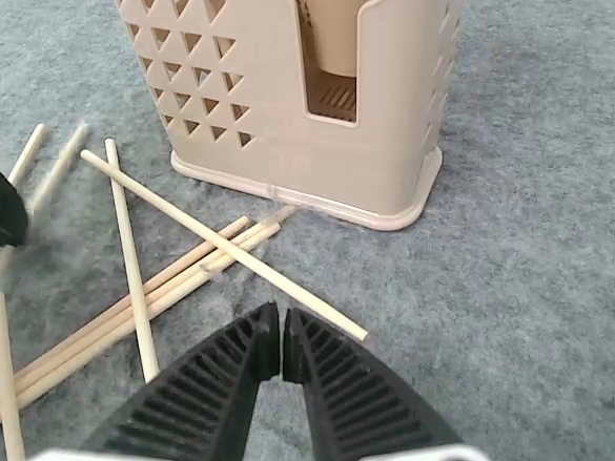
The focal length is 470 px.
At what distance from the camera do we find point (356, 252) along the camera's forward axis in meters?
0.227

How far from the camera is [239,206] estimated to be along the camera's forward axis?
252 mm

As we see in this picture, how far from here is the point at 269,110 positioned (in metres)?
0.207

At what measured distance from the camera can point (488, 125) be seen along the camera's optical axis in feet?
0.894

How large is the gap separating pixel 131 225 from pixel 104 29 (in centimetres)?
20.7

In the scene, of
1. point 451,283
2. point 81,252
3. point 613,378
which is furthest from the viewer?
point 81,252

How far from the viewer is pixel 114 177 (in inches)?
10.61

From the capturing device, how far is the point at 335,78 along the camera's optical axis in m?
0.190

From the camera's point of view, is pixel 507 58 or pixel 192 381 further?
pixel 507 58

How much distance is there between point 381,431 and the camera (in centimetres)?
8.5

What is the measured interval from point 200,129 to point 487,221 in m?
0.149

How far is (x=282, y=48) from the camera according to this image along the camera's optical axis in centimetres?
17.9

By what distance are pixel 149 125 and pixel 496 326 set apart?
22.9cm

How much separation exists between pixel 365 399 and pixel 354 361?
0.013m

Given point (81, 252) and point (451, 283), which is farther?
point (81, 252)

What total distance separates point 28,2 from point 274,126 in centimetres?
33.9

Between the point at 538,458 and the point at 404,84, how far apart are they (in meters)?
0.142

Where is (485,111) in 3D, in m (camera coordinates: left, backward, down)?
(-0.105, -0.280, -0.070)

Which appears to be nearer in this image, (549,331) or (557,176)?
(549,331)

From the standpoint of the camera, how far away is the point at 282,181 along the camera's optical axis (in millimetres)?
242

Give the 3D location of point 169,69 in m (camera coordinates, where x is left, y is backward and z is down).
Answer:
(0.064, -0.221, -0.075)

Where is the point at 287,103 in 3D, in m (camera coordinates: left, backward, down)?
(0.008, -0.199, -0.054)

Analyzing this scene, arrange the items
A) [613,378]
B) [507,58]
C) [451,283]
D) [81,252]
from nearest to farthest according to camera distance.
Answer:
1. [613,378]
2. [451,283]
3. [81,252]
4. [507,58]
